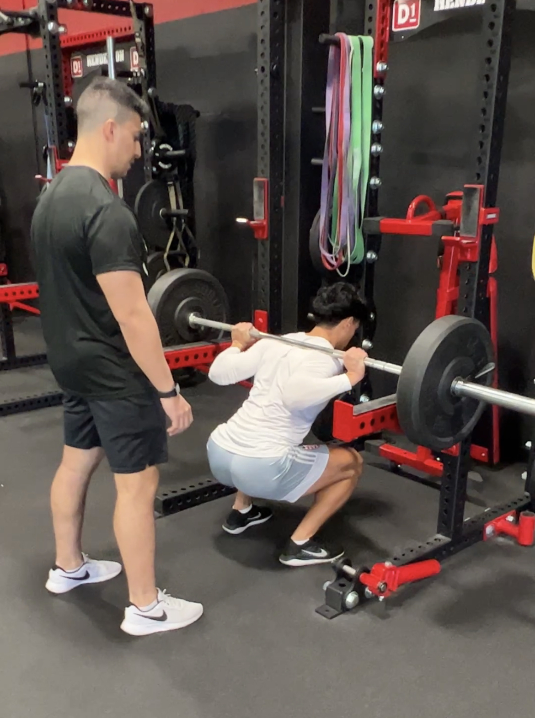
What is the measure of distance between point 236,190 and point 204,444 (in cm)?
174

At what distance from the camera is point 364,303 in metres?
2.37

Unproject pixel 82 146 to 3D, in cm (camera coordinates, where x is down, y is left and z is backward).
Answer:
(-58, 50, -185)

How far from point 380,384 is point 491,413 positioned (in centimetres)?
75

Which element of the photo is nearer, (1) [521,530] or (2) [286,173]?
(1) [521,530]

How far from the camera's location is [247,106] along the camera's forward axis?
13.6 ft

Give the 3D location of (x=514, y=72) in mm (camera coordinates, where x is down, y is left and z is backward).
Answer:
(-1226, -1057, -2934)

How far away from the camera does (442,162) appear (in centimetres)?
329

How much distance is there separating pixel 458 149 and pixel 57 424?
8.33 feet

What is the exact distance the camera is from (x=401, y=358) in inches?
145

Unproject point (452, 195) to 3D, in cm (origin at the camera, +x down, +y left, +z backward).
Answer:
(-65, -73, -272)

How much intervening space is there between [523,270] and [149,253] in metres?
2.09

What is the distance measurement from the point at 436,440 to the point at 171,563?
106 centimetres

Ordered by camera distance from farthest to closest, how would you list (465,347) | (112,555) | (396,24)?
(396,24)
(112,555)
(465,347)

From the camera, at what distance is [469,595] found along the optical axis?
2.27 m

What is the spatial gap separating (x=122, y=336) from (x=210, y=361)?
42.9 inches

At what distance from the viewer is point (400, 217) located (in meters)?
3.55

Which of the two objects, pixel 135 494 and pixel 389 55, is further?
pixel 389 55

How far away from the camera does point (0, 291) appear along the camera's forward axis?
398 cm

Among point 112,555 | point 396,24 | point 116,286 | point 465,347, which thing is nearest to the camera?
point 116,286

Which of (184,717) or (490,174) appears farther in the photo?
(490,174)

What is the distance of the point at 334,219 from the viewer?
291 centimetres

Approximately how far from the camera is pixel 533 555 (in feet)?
8.25
